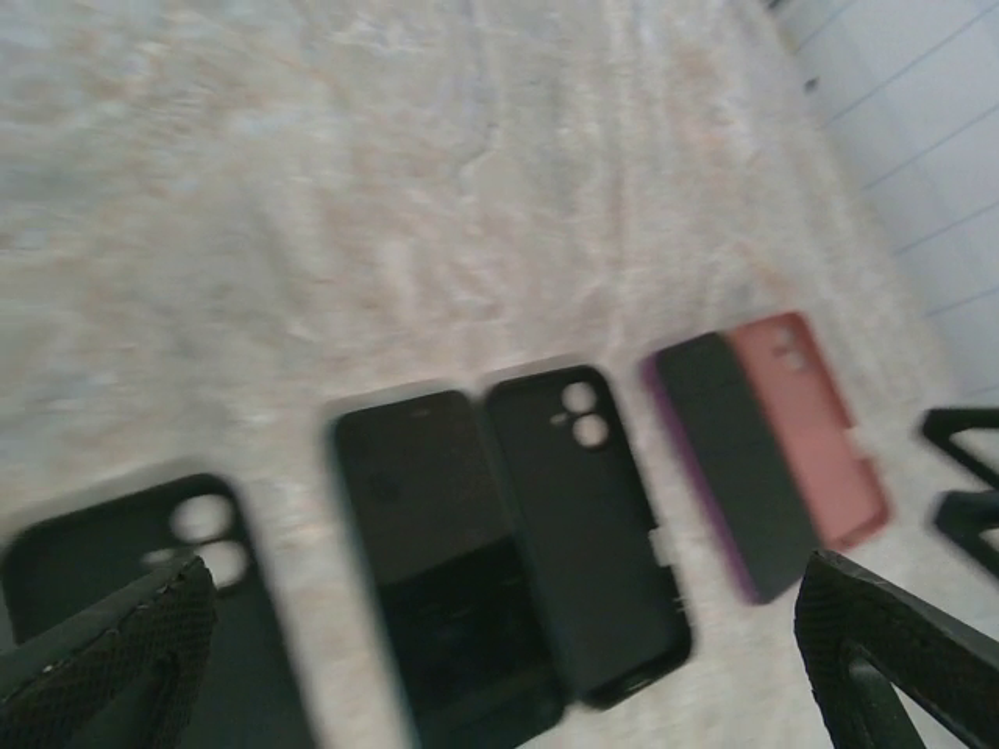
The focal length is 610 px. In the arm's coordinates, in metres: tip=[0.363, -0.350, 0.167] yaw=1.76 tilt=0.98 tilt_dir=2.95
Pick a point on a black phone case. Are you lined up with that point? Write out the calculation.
Black phone case: pixel (712, 412)
Where the gripper would land if lowered straight down: (296, 615)
Gap right in the image ≈ 0.211 m
Gap up in the image ≈ 0.107 m
Image right, in the arm's axes = (cos(yaw), sin(yaw)) = (cos(1.76), sin(1.76)) = (-0.188, 0.982)
Image up, in the arm's axes = (-sin(yaw), cos(yaw)) = (-0.982, -0.188)
Move = gap right * image right + gap up * image up = 0.211 * (-0.188, 0.982) + 0.107 * (-0.982, -0.188) = (-0.145, 0.187) m
Goal = tip + move = (0.363, -0.350) + (-0.145, 0.187) = (0.218, -0.163) m
Length of the move = sqrt((-0.145)^2 + 0.187^2) = 0.237 m
Lined up (within 0.02 m)? 0.237 >= 0.02, so no
